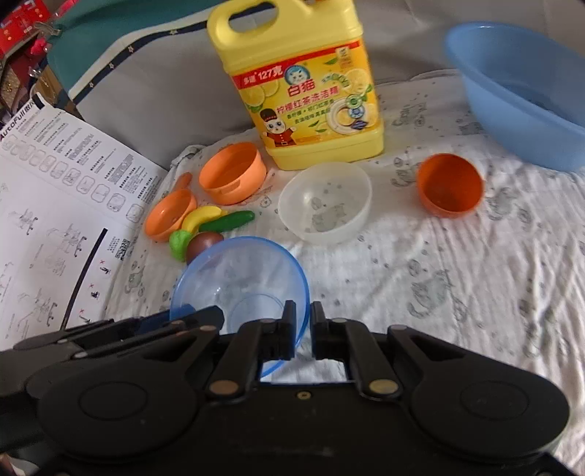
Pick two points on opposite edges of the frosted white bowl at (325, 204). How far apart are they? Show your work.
True size ≈ 9.1 cm
Edges: (277, 203), (371, 203)
Size in pixels = 371 - 277 = 94 px
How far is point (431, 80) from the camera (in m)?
0.311
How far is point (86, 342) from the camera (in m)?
0.124
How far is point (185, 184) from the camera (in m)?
0.408
